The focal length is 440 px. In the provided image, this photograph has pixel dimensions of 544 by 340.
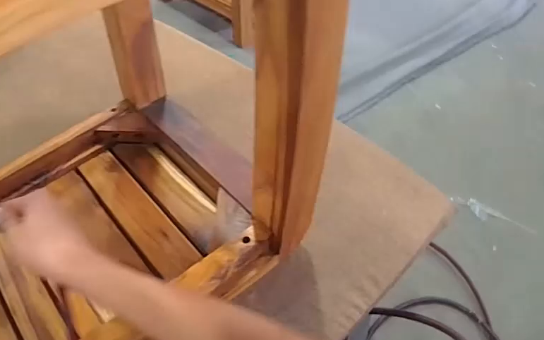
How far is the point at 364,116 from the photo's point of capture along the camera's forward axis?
116.3cm

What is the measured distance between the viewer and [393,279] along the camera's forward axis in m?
0.450

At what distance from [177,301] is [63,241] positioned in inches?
4.62

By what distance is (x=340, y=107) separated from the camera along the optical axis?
1.141 metres

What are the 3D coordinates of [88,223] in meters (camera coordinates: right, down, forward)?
(-0.201, 0.060, 0.449)

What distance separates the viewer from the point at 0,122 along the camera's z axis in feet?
1.916

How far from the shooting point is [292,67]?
277 mm

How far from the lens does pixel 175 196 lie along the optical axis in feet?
1.583

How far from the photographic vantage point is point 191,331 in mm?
289

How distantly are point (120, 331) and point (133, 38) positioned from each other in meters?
0.320

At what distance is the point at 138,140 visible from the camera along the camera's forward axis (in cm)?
52.9

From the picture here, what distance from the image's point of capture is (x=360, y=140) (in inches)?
22.98

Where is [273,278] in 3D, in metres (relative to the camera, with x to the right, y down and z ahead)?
(0.004, 0.110, 0.435)

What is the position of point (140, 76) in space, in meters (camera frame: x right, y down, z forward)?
(-0.157, -0.116, 0.508)
